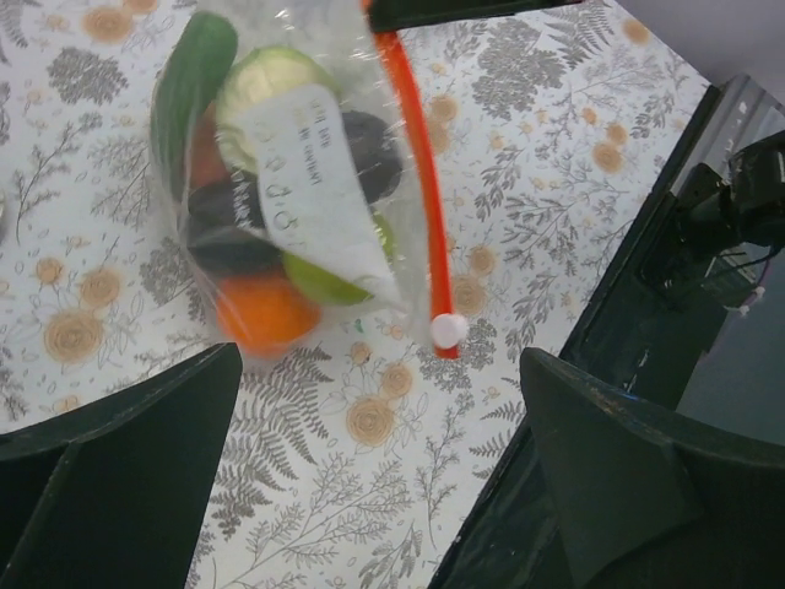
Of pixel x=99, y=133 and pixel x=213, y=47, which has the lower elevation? pixel x=99, y=133
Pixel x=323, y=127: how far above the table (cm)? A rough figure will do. 20
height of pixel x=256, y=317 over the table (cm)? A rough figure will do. 8
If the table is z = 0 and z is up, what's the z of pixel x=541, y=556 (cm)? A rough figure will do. 0
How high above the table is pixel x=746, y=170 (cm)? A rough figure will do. 11
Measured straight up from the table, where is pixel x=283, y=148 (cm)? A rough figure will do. 18
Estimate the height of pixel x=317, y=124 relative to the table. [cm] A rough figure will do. 19
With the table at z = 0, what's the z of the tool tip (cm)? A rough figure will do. 26
